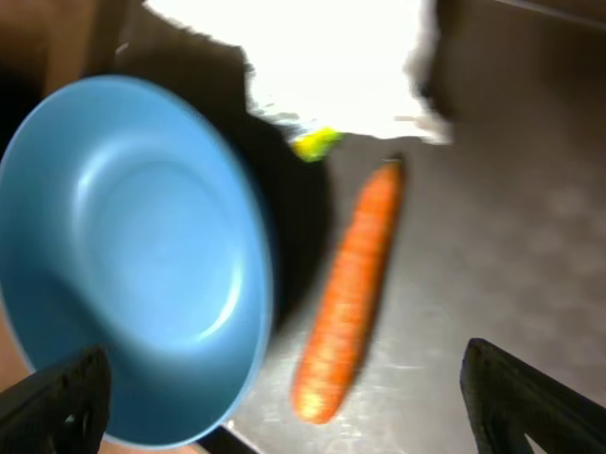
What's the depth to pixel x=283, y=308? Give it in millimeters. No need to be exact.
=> 229 mm
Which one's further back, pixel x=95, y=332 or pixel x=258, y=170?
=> Pixel x=95, y=332
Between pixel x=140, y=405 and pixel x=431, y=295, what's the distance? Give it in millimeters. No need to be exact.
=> 187 mm
